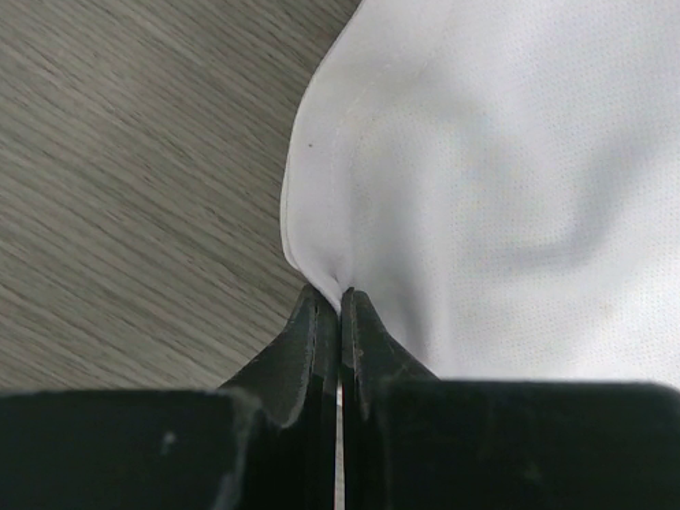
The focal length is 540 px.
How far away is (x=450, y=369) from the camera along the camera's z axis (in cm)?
16.3

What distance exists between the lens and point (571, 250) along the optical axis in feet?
0.496

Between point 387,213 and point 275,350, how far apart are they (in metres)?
0.061

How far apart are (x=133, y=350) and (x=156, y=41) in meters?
0.086

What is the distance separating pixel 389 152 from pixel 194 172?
5.1 centimetres

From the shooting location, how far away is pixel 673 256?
153mm

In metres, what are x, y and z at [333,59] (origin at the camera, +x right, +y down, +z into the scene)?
(-0.002, -0.049, 0.133)

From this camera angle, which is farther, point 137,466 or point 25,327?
point 25,327

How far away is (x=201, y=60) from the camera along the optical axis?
0.132 m

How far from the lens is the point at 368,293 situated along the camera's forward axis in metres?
0.153

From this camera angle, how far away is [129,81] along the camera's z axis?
0.132 meters

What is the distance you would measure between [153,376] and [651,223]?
15.0 cm

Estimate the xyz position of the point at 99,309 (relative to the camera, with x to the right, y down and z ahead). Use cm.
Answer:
(-6.8, 1.5, 15.2)

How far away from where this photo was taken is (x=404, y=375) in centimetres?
8.6

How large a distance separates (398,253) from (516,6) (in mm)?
70

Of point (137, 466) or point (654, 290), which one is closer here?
point (137, 466)

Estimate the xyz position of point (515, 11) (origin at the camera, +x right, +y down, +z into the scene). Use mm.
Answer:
(44, -61, 131)

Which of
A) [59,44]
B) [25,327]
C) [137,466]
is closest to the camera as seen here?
[137,466]

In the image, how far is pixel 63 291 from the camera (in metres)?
0.150

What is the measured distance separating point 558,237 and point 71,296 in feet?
0.450

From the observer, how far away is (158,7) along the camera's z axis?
0.127 metres

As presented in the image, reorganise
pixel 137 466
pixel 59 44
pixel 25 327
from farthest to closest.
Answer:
pixel 25 327 → pixel 59 44 → pixel 137 466

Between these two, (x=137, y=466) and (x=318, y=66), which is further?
(x=318, y=66)
